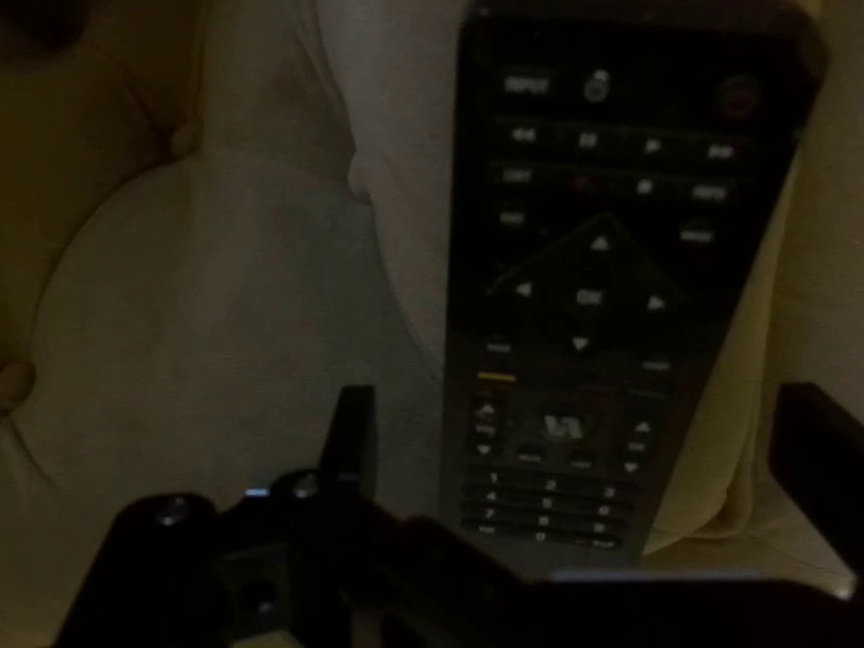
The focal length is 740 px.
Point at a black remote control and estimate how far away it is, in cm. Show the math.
Pixel: (597, 271)
Edge pixels: (449, 268), (744, 288)
Size in the image = sqrt((744 - 449)**2 + (288 - 268)**2) = 296 px
Physical size ~ 5.7 cm
Depth = focal length * physical size / size in the image = 740 * 5.7 / 296 = 14.2 cm
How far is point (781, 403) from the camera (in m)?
0.157
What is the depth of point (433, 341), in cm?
21.6
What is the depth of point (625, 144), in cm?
12.5
